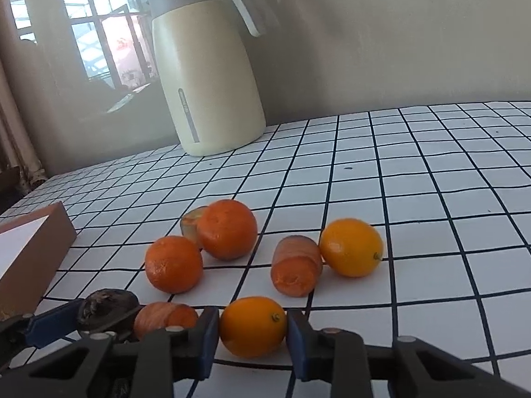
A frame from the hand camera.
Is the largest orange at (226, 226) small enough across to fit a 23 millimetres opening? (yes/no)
No
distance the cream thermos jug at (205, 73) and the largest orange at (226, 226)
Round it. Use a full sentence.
In the real scene, the cream thermos jug at (205, 73) and the largest orange at (226, 226) are separated by 28 centimetres, point to point.
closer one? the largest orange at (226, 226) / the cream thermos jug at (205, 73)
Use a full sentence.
Comparing the largest orange at (226, 226) and the cream thermos jug at (205, 73), the smaller distance from the camera belongs to the largest orange.
